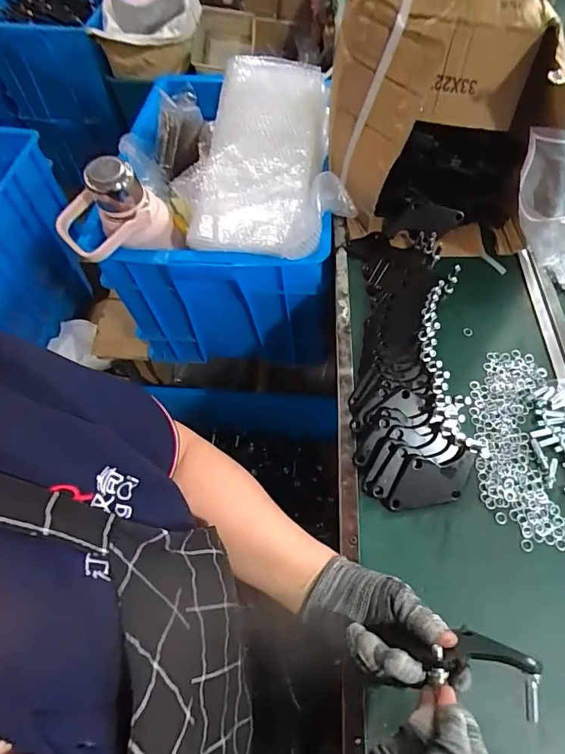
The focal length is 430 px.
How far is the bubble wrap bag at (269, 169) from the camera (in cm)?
64.3
